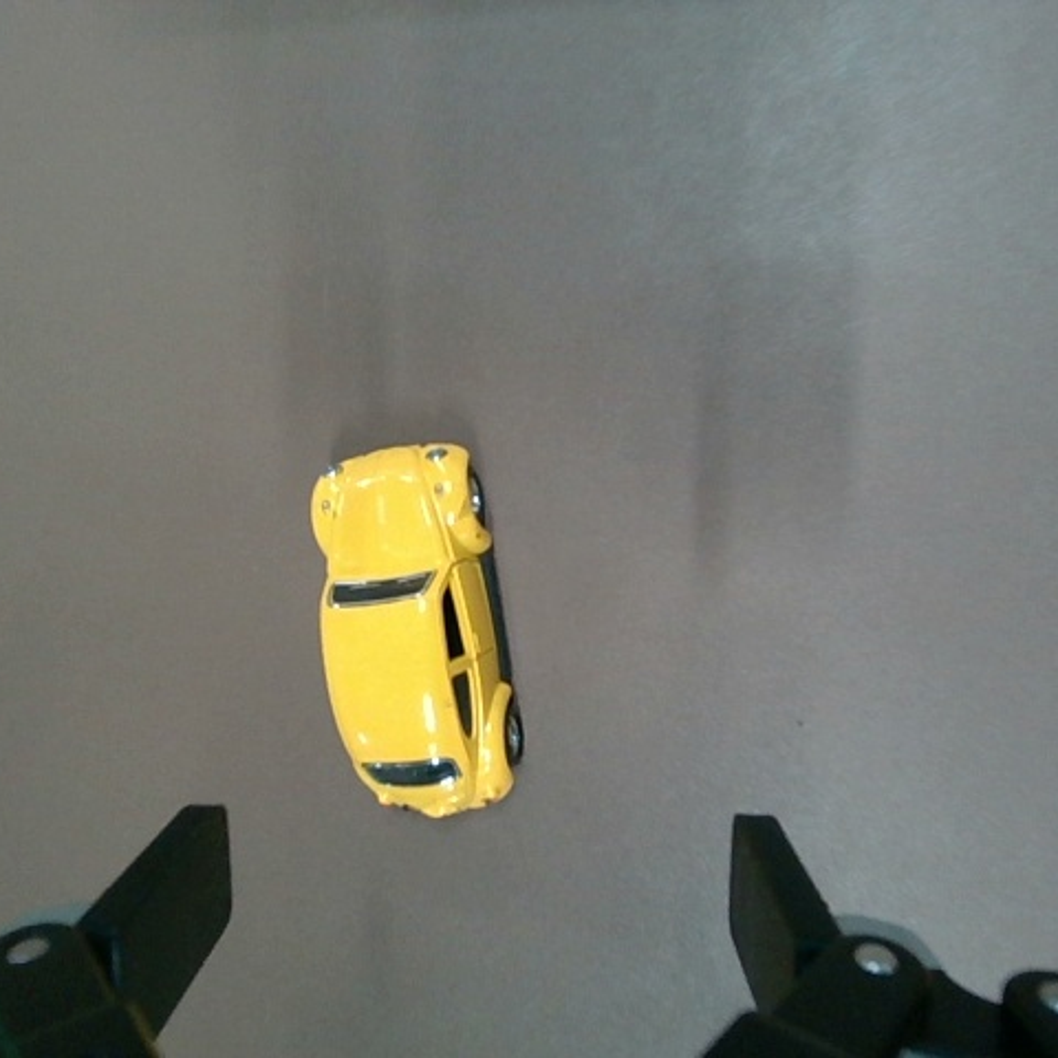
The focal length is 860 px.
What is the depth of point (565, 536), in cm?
24.8
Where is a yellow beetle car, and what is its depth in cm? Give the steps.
Position in the image: (408, 631)
Edge pixels: (383, 447), (441, 815)
Apparent size = √((441 - 383)² + (815 - 447)²) = 373 px
Actual size ≈ 10.5 cm
Distance from the camera = focal length × actual size / apparent size = 860 × 10.5 / 373 = 24.2 cm
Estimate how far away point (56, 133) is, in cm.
27.4
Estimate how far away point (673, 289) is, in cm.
23.4
